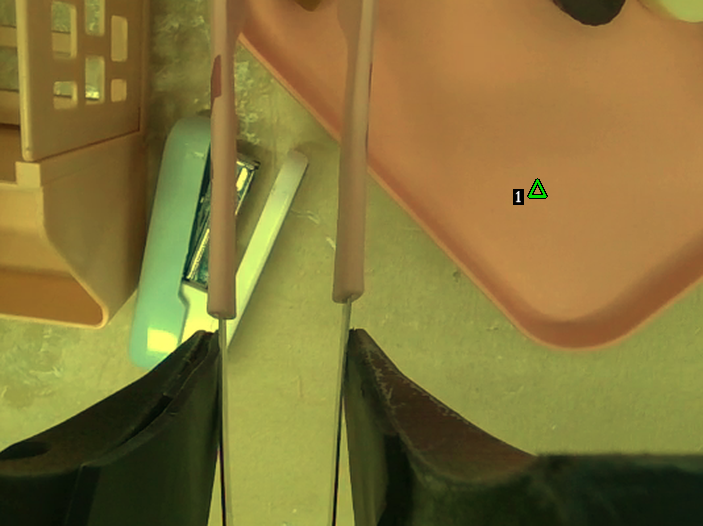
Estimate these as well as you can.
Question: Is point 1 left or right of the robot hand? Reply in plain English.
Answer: Right, judging by the image.

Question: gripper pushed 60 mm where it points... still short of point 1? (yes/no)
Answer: Yes

